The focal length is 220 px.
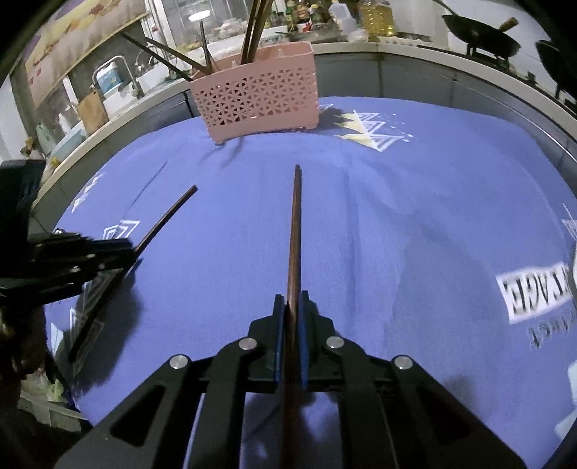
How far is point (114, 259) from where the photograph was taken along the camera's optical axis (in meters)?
0.150

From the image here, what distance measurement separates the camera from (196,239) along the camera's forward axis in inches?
6.91

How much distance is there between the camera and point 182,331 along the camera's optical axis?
0.423 feet

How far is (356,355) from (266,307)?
2.77 inches

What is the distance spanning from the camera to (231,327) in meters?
0.126

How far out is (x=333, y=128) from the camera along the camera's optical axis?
0.822 feet

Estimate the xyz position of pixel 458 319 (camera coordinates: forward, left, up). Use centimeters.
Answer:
(9.7, -9.9, -4.3)

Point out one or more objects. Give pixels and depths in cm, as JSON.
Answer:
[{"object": "pink basket", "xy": [258, 105], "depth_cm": 23.5}, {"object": "blue cloth", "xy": [414, 224], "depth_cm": 14.3}]

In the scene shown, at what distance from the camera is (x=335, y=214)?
16.2 centimetres

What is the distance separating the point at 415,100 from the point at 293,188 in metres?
0.725

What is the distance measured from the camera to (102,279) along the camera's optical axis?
0.173 metres

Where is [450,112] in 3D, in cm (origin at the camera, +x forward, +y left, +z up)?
(26.9, -29.2, 24.5)

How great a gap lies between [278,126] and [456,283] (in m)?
0.263

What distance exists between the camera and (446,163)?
178 millimetres

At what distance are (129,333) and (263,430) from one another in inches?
4.97

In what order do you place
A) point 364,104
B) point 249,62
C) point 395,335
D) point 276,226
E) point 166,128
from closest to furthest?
point 395,335 < point 276,226 < point 249,62 < point 364,104 < point 166,128

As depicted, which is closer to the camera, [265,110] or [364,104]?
[265,110]

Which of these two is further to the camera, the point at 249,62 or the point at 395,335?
the point at 249,62
